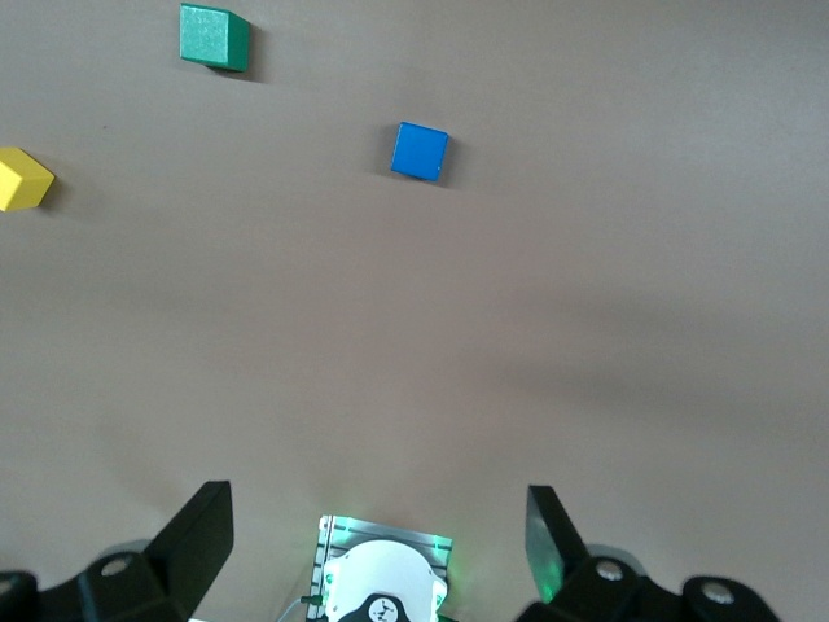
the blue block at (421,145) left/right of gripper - Right.
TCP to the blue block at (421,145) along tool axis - 369 millimeters.
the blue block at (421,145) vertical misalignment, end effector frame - Up 188 millimeters.
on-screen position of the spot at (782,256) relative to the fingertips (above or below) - Above.
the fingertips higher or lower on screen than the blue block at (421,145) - Lower.
